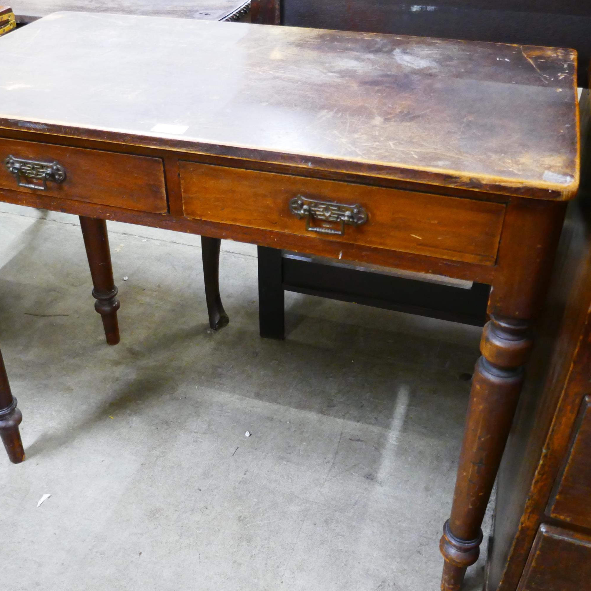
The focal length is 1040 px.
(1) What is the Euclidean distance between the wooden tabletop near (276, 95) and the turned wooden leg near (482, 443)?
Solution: 0.59 meters
